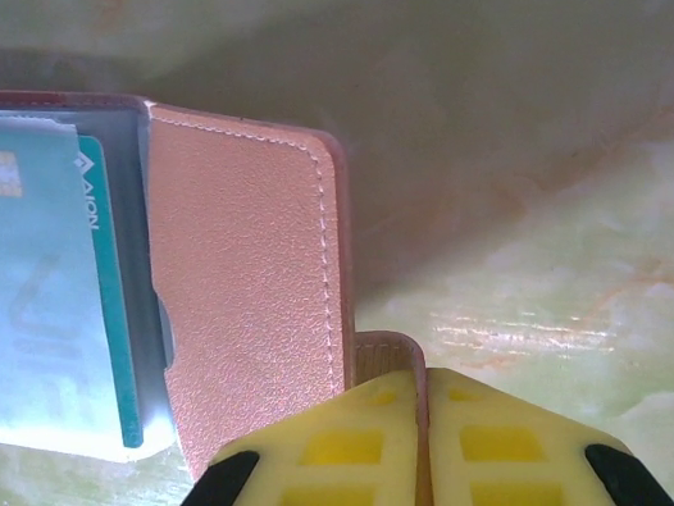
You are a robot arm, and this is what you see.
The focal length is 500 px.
If the goal is to get the credit card at pixel <91, 163> nearer the photo's vertical midline, should I tap its right or left side?
=> left
If the tan leather wallet shifted slightly right in the frame, would the horizontal distance between the tan leather wallet and the credit card at pixel <91, 163> shrink?
=> no
